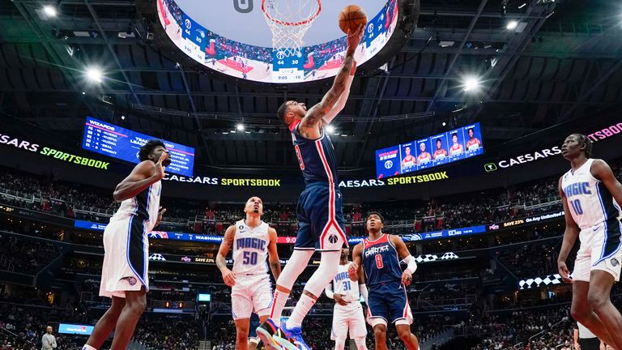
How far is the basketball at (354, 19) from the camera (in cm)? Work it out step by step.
Endpoints: (352, 4), (352, 33)
Real size ≈ 30.7 cm
Size in the image = 33 − 4 = 29 px
Focal length ≈ 470 px
Depth = focal length × real size / size in the image = 470 × 30.7 / 29 = 497.6 cm
